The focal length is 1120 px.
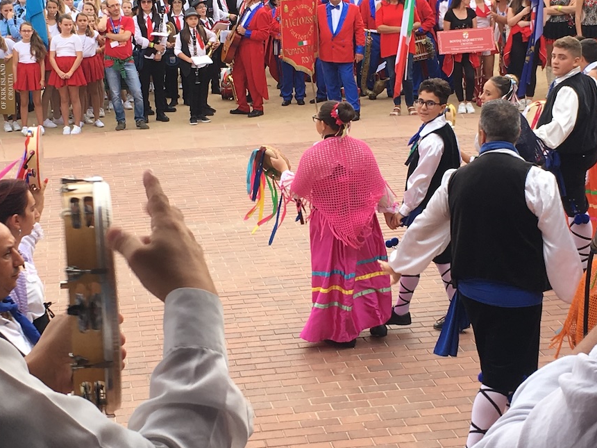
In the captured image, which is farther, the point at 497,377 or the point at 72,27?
the point at 72,27

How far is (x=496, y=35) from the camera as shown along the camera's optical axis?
1677 cm

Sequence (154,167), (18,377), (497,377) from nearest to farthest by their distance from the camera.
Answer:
(18,377)
(497,377)
(154,167)

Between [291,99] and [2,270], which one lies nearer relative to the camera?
[2,270]

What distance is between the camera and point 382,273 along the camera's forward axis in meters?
7.63

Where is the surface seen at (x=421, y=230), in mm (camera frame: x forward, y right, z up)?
(6506, 710, -35)

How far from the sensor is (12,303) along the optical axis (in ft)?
15.1

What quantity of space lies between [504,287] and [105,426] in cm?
412

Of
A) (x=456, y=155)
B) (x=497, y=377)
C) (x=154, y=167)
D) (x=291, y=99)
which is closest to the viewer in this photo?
(x=497, y=377)

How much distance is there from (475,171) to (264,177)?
2.31m

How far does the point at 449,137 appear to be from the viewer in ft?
24.4

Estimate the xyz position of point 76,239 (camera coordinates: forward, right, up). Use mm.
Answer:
(1829, -363, -26)

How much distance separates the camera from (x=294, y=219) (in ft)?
35.8

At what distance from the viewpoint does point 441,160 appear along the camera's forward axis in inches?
292

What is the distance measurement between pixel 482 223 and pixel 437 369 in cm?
197

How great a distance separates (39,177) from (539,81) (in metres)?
14.1

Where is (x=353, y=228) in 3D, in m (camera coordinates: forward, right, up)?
(7.41, 0.36, -0.03)

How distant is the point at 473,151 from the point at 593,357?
1157 centimetres

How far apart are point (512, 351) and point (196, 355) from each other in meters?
4.06

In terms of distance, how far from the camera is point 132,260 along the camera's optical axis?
1.86 meters

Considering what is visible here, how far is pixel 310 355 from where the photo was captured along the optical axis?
7.63m

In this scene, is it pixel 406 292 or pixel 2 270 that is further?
pixel 406 292

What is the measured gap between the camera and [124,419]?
20.9 ft
